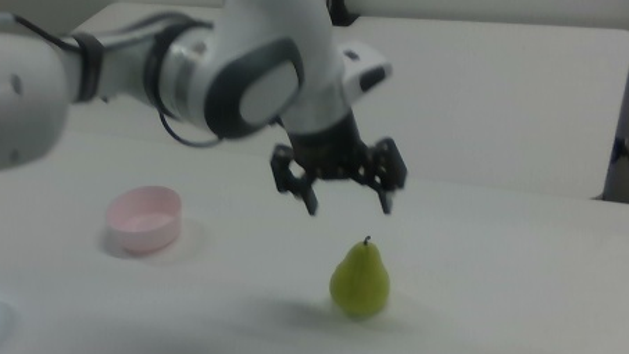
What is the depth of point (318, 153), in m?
0.897
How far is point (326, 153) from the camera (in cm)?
89.6
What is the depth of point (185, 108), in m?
0.786
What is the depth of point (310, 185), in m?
0.971
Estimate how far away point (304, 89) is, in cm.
82.9
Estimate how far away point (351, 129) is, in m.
0.898
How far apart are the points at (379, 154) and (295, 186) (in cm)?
12.4
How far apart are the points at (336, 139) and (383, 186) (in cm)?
9.9
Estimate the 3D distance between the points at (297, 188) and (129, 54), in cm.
27.9
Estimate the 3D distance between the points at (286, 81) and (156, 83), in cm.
12.7
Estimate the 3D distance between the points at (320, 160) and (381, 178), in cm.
9.9
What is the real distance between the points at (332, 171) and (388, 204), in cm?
8.1
